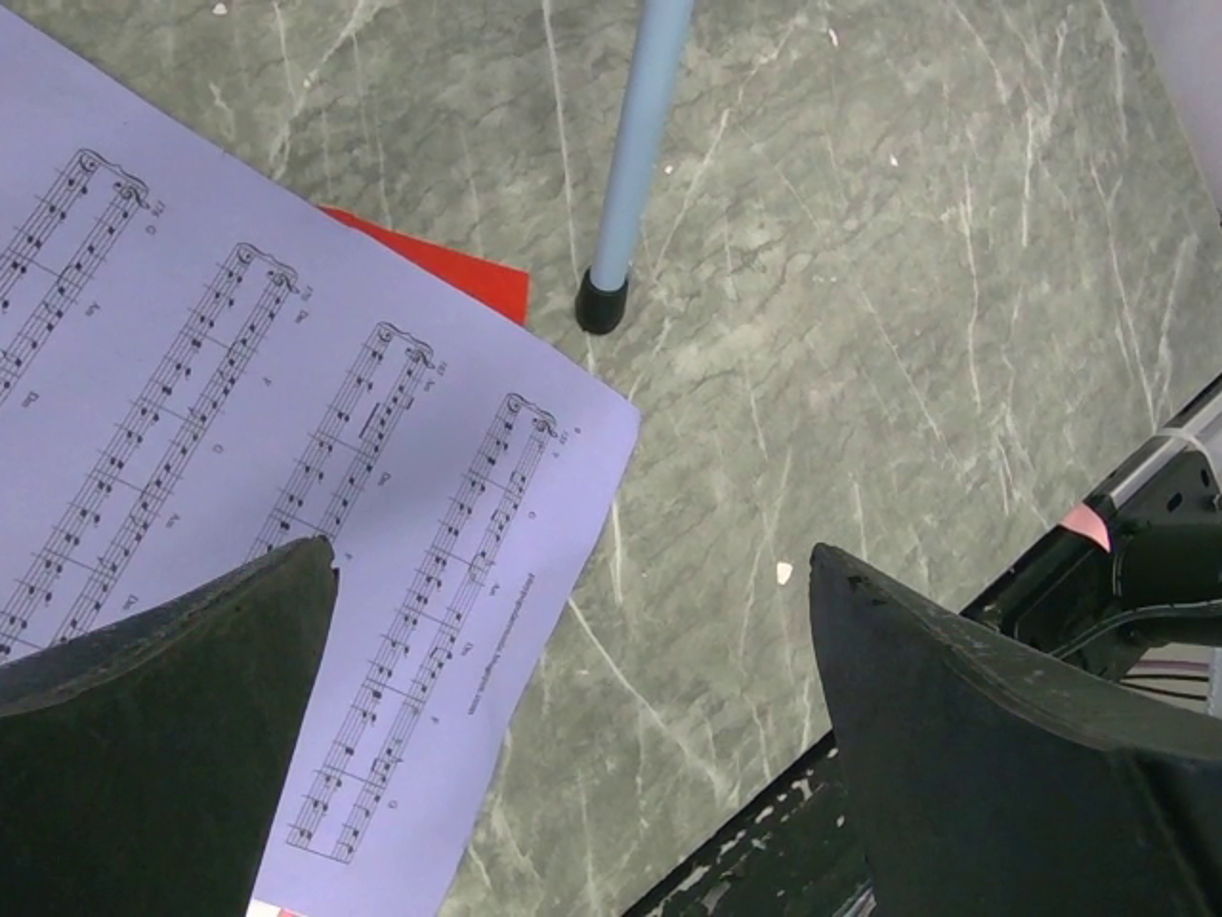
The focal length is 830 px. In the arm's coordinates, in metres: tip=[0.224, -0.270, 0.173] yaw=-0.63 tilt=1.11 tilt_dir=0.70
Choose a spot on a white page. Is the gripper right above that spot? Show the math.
White page: at (65, 243)
Where the gripper would land: (390, 578)
Offset right in the picture ≈ -0.106 m
Offset up in the picture ≈ 0.100 m
Picture right, in the arm's axes = (cos(yaw), sin(yaw)) = (cos(-0.63), sin(-0.63)) = (0.808, -0.589)
Picture up, in the arm's axes = (-sin(yaw), cos(yaw)) = (0.589, 0.808)
Move = offset right × picture right + offset up × picture up = -0.106 × (0.808, -0.589) + 0.100 × (0.589, 0.808) = (-0.027, 0.143) m
New position = tip + move = (0.224, -0.270) + (-0.027, 0.143) = (0.197, -0.127) m
Distance to move = √((-0.027)² + 0.143²) = 0.146 m
Lined up (within 0.02 m)? 0.146 ≥ 0.02, so no
